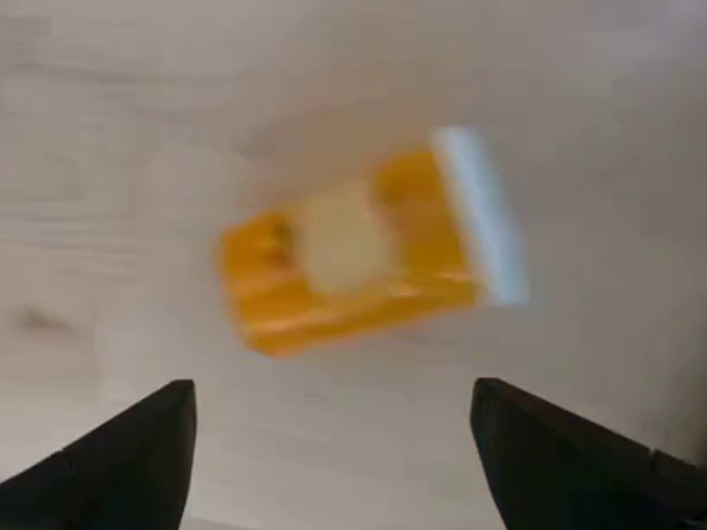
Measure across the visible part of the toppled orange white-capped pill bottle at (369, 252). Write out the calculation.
Physical size ≈ 3.5 cm
Endpoints: (353, 178), (385, 326)
Size in the image = √((385 - 353)² + (326 - 178)²) = 151 px
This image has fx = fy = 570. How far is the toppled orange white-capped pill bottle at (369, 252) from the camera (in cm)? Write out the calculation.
Distance from the camera = focal length × physical size / size in the image = 570 × 3.5 / 151 = 13.2 cm
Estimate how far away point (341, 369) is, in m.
0.188
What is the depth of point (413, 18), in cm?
14.4
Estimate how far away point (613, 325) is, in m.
0.171
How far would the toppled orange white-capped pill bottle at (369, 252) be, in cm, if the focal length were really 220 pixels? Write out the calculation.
Distance from the camera = focal length × physical size / size in the image = 220 × 3.5 / 151 = 5.1 cm
